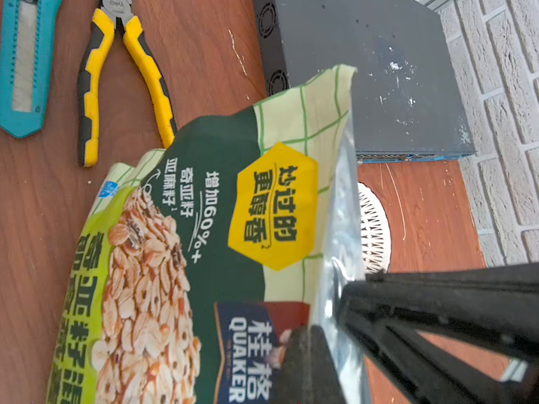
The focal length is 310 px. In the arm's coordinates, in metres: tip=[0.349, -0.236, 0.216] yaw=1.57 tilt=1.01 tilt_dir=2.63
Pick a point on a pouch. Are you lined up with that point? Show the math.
Pouch: at (210, 259)
Spot straight below the gripper: (268, 328)
Error right in the image: about -0.013 m
Error up in the image: about 0.024 m
Image right, in the arm's axes = (cos(yaw), sin(yaw)) = (cos(1.57), sin(1.57)) = (0.001, 1.000)
Image up, in the arm's axes = (-sin(yaw), cos(yaw)) = (-1.000, 0.001)
Move = error right * image right + error up * image up = -0.013 * (0.001, 1.000) + 0.024 * (-1.000, 0.001) = (-0.024, -0.013) m
Goal = tip + move = (0.349, -0.236) + (-0.024, -0.013) = (0.325, -0.249) m
Length of the move = sqrt((-0.024)^2 + (-0.013)^2) = 0.027 m
Lined up (within 0.02 m)? 0.027 >= 0.02, so no
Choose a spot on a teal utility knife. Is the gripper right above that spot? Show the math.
Teal utility knife: at (29, 35)
Spot straight below the gripper: (268, 328)
Error right in the image: about -0.117 m
Error up in the image: about 0.179 m
Image right, in the arm's axes = (cos(yaw), sin(yaw)) = (cos(1.57), sin(1.57)) = (0.001, 1.000)
Image up, in the arm's axes = (-sin(yaw), cos(yaw)) = (-1.000, 0.001)
Move = error right * image right + error up * image up = -0.117 * (0.001, 1.000) + 0.179 * (-1.000, 0.001) = (-0.179, -0.117) m
Goal = tip + move = (0.349, -0.236) + (-0.179, -0.117) = (0.170, -0.353) m
Length of the move = sqrt((-0.179)^2 + (-0.117)^2) = 0.214 m
Lined up (within 0.02 m)? 0.214 >= 0.02, so no
